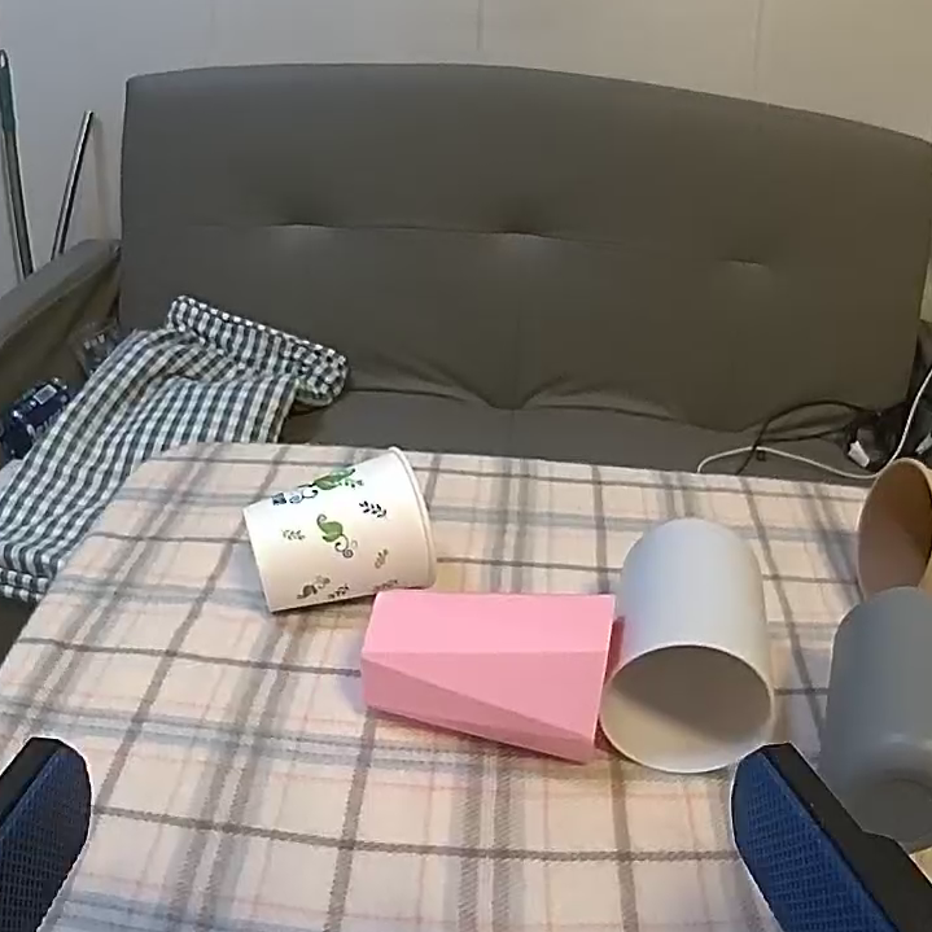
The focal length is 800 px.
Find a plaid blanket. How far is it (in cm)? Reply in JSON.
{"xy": [138, 416], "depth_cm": 88.8}
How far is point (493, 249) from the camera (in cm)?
100.6
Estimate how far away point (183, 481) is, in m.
0.494
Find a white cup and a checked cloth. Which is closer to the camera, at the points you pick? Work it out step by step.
White cup: at (346, 533), depth: about 36.6 cm
Checked cloth: at (318, 896), depth: about 26.1 cm
Comparison: 26.1 < 36.6
Answer: checked cloth
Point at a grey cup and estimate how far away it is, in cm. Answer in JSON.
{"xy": [901, 698], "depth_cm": 26.1}
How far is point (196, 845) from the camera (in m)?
0.276
